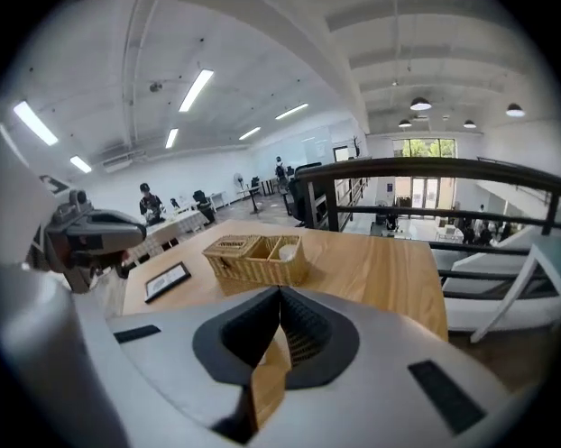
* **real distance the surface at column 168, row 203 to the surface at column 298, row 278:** 6.68 m.
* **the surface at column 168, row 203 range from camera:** 4.84 m.
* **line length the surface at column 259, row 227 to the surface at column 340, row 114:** 5.59 m.
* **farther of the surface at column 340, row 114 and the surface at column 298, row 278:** The surface at column 340, row 114.
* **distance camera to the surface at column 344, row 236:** 0.52 m.
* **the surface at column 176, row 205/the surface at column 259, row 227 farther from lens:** The surface at column 176, row 205.
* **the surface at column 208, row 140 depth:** 5.41 m.
